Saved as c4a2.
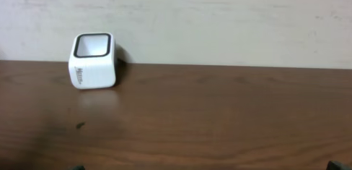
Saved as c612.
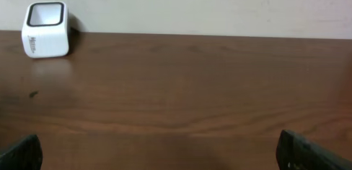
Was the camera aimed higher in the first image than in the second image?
Yes.
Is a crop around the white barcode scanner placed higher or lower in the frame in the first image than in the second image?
Lower.
